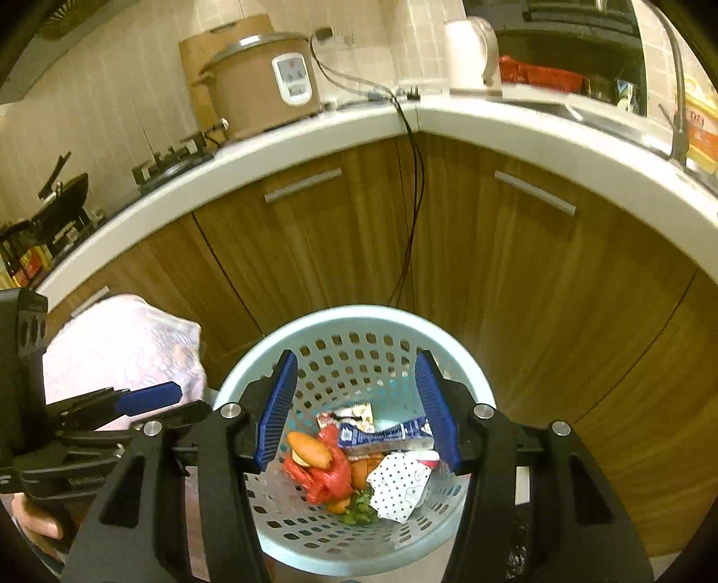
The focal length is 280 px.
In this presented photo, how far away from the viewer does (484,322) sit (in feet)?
1.820

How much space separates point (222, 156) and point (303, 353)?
36.5 cm

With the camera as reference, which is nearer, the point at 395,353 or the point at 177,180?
the point at 395,353

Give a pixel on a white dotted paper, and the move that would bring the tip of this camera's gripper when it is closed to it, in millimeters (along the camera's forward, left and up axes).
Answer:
(400, 487), offset (152, -51, -209)

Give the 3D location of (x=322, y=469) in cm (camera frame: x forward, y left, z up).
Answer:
(28.6, 4.4, -21.8)

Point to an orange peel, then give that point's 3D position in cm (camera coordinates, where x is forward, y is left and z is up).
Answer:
(310,451), at (28.6, 5.8, -19.0)

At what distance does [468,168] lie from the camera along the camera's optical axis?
40.3 centimetres

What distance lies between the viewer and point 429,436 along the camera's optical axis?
1.022 ft

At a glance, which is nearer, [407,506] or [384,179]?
[407,506]

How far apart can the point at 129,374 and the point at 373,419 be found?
35.0 cm

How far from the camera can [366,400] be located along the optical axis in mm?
402

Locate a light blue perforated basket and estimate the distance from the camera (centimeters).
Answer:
[467, 359], 23.3 centimeters

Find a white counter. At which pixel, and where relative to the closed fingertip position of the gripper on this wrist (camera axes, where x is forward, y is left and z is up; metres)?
[516, 130], offset (0.135, -0.200, 0.242)

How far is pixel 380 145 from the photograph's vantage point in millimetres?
454

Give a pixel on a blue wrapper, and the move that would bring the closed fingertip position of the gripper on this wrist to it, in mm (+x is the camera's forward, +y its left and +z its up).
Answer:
(386, 435), offset (193, -35, -149)

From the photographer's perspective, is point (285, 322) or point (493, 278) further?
point (285, 322)

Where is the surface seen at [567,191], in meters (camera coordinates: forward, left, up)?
(0.247, -0.254, 0.122)

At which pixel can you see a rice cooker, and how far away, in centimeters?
(265, 85), 42.3 centimeters

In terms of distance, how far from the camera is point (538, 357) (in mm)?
420

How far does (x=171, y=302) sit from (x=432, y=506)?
1.805ft

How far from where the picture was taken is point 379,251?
1.977ft

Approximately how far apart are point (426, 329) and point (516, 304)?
0.273 m

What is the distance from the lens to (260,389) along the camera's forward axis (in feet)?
0.300
